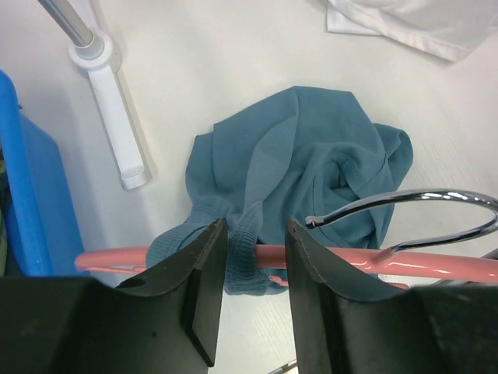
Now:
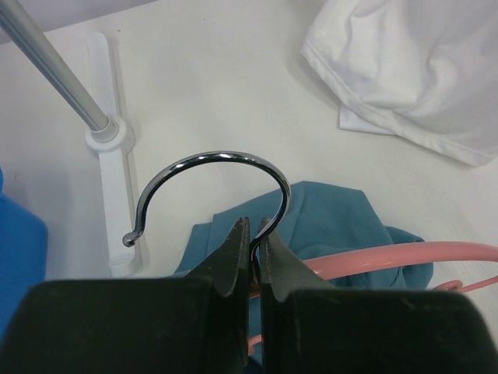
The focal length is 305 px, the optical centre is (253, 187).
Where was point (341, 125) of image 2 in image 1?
[329, 28]
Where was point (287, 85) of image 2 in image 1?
out of view
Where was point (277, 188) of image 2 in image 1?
[270, 94]
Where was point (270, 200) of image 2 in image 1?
[265, 106]
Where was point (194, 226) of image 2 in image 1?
[196, 137]
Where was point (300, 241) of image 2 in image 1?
[297, 141]
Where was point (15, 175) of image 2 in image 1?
hidden
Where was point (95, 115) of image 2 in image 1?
[79, 28]
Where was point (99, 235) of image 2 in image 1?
[104, 154]
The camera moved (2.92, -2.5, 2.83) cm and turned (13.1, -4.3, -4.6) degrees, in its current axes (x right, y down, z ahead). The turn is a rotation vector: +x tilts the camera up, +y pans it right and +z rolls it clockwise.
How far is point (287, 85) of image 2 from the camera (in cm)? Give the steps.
Same point in image 1: out of view, so can't triangulate
Depth by eye ≈ 44.5 cm
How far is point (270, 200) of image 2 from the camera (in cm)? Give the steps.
Same point in image 1: (265, 106)
Lens distortion: small
With the camera's turn undone = (265, 106) rotated by (-13.1, 4.3, 4.6) degrees = (291, 179)
Shift in x = 291 - 270 = 21 px
Pixels from centre = 291 - 253 = 38 px
Depth = (focal length × move right - pixels from centre × move ahead) / shift = (305 × 2.92 - 38 × 2.83) / 21 = (890.6 - 107.54) / 21 = 783.06 / 21 = 37.3 cm
